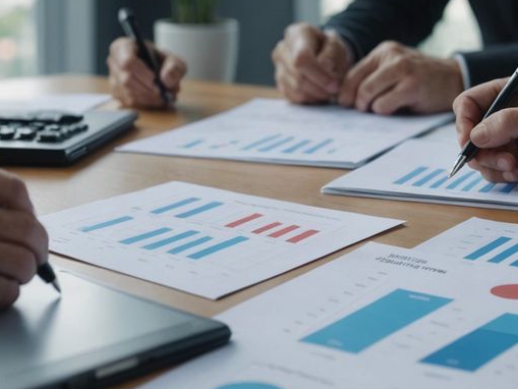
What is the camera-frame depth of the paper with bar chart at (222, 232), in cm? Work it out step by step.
Opposite edges: (41, 219), (401, 223)
True size across the line of sight ≈ 33.9 cm
Size in pixels = sqrt((401 - 41)^2 + (223 - 219)^2) = 360 px
Focal length ≈ 990 px
Depth = focal length * true size / size in pixels = 990 * 33.9 / 360 = 93.2 cm
